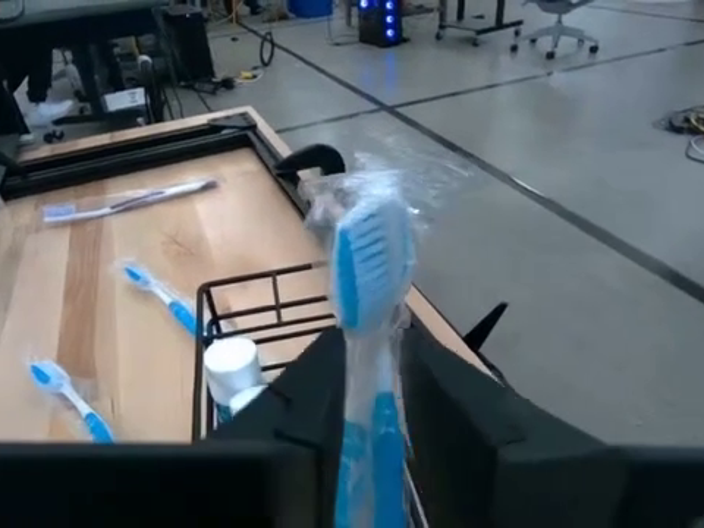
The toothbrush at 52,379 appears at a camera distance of 0.310 m.
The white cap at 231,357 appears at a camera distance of 0.198 m.
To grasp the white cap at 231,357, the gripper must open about 0.022 m.
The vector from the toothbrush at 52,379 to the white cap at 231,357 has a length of 0.184 m.
